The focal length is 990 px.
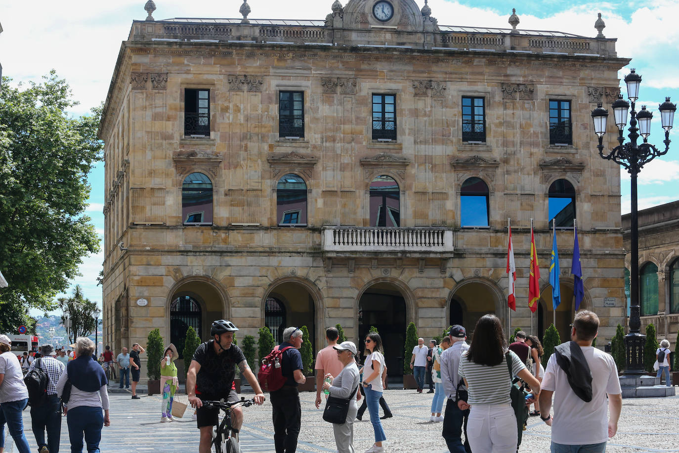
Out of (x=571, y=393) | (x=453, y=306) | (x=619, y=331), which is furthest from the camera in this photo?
(x=453, y=306)

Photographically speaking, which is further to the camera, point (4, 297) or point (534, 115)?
point (4, 297)

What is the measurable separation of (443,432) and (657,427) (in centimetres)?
656

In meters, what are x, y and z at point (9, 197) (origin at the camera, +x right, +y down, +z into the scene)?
(-14.02, -1.23, 41.84)

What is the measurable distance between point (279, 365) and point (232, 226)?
2463cm

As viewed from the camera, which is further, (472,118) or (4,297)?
(4,297)

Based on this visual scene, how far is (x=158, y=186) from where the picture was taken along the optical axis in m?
36.8

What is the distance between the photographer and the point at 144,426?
20406 millimetres

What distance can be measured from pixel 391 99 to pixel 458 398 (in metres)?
28.1

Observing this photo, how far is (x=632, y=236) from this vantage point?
84.5 ft

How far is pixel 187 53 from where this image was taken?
123 feet

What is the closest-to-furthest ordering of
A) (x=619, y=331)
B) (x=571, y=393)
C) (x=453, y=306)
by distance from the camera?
(x=571, y=393), (x=619, y=331), (x=453, y=306)

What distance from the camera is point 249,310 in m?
37.0

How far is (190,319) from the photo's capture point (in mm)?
40719

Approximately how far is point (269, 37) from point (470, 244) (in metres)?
11.2

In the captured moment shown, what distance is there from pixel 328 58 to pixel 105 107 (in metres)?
13.5

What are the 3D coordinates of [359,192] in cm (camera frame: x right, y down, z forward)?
(75, -132, 3800)

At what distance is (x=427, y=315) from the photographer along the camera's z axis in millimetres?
38094

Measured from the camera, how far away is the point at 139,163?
36.8 metres

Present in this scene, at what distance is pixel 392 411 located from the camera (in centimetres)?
2375

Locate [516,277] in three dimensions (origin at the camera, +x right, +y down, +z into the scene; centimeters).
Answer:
(690, 200, 3850)

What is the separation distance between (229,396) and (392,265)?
88.8 feet

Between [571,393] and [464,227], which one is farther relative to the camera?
[464,227]
